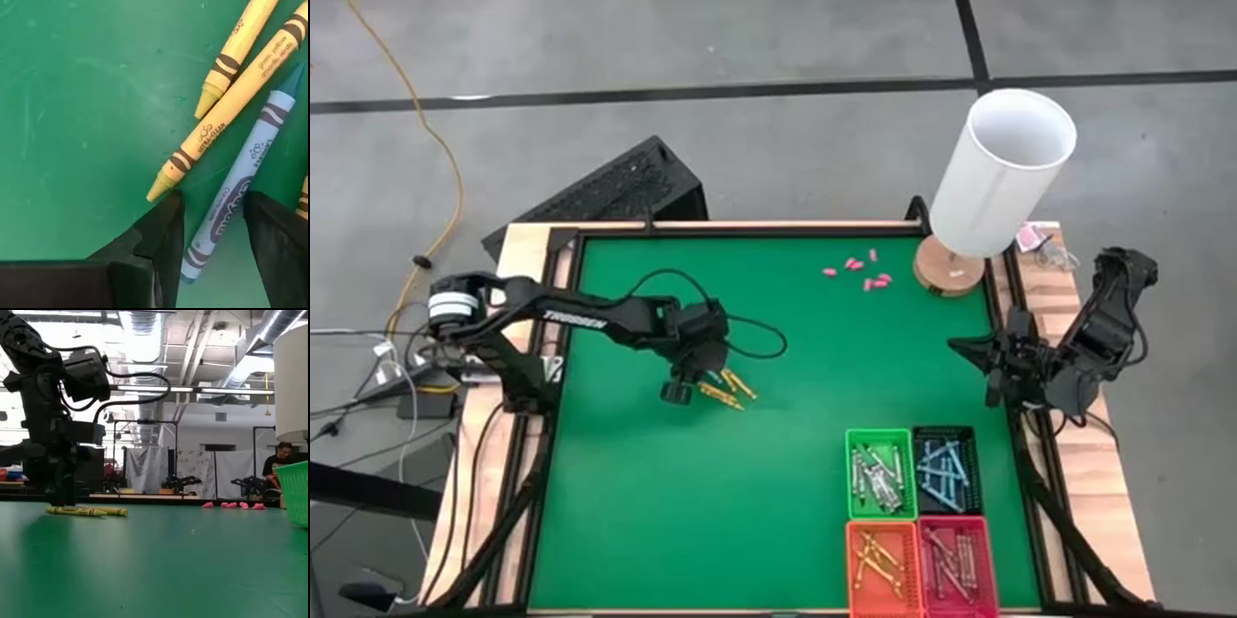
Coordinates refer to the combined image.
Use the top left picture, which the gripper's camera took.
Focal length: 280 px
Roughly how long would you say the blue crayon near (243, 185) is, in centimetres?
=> 9.2 centimeters.
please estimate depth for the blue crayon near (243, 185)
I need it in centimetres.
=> 10.0 centimeters.
